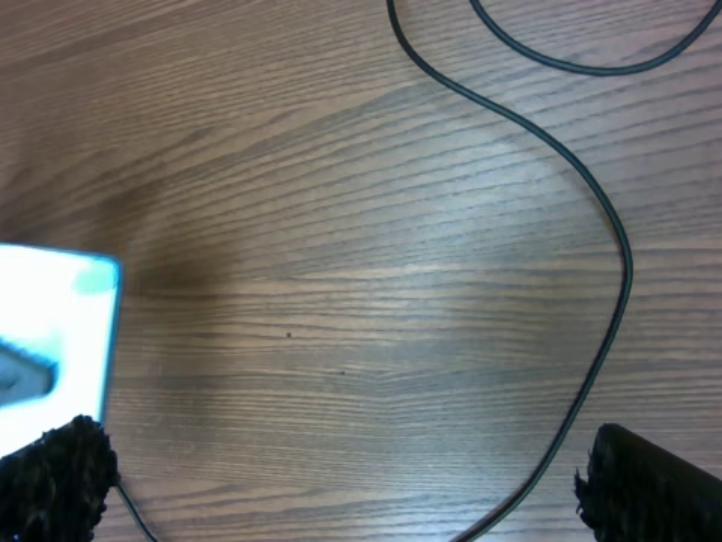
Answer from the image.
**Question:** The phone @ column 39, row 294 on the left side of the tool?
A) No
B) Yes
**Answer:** B

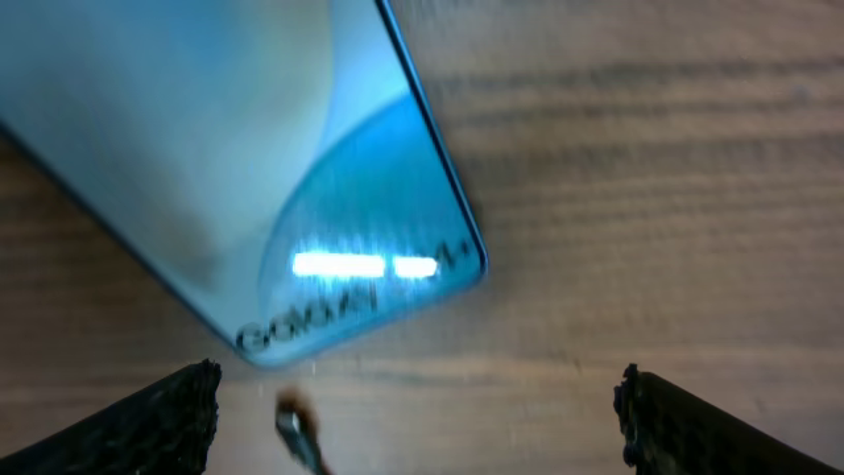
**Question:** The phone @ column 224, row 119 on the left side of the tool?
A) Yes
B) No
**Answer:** A

